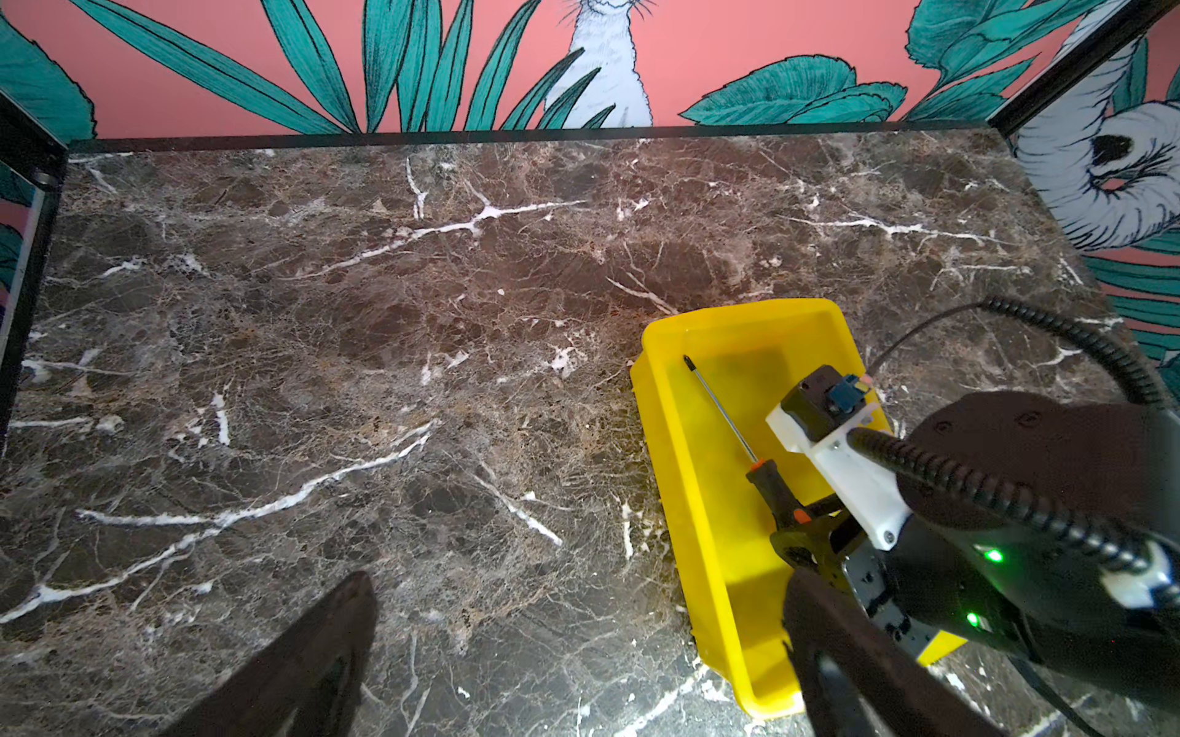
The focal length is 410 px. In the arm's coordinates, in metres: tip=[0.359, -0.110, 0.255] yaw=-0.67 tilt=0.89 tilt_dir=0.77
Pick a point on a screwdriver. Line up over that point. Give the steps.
Screwdriver: at (764, 474)
Where the gripper would land: (524, 568)
Error right in the picture ≈ 0.181 m
Error up in the picture ≈ 0.060 m
Picture right, in the arm's axes = (cos(yaw), sin(yaw)) = (cos(-0.67), sin(-0.67)) = (0.784, -0.621)
Picture up, in the arm's axes = (-sin(yaw), cos(yaw)) = (0.621, 0.784)
Move = error right × picture right + error up × picture up = 0.181 × (0.784, -0.621) + 0.060 × (0.621, 0.784) = (0.179, -0.065) m
New position = tip + move = (0.359, -0.110) + (0.179, -0.065) = (0.538, -0.175) m
Distance to move = √(0.179² + (-0.065)²) = 0.190 m
Already lined up (within 0.02 m)? 0.190 ≥ 0.02, so no
